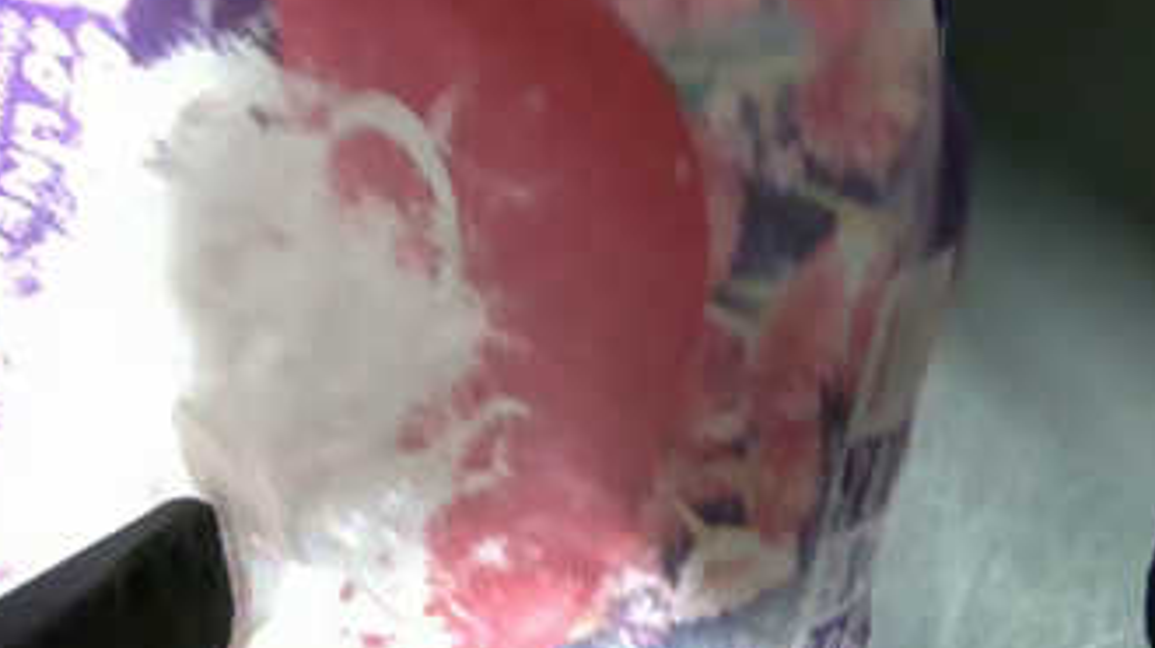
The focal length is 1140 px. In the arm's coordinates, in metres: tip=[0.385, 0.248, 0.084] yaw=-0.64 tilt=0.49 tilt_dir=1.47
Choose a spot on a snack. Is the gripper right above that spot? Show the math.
Snack: pixel (407, 211)
Spot straight below the gripper: (695, 530)
Gap right in the picture: about -0.027 m
Gap up in the picture: about 0.027 m
Picture right, in the arm's axes = (cos(yaw), sin(yaw)) = (cos(-0.64), sin(-0.64)) = (0.802, -0.597)
Picture up, in the arm's axes = (-sin(yaw), cos(yaw)) = (0.597, 0.802)
Move = gap right * picture right + gap up * picture up = -0.027 * (0.802, -0.597) + 0.027 * (0.597, 0.802) = (-0.006, 0.038) m
New position = tip + move = (0.385, 0.248) + (-0.006, 0.038) = (0.379, 0.286) m
Distance to move = sqrt((-0.006)^2 + 0.038^2) = 0.038 m
Lined up (within 0.02 m)? 0.038 >= 0.02, so no
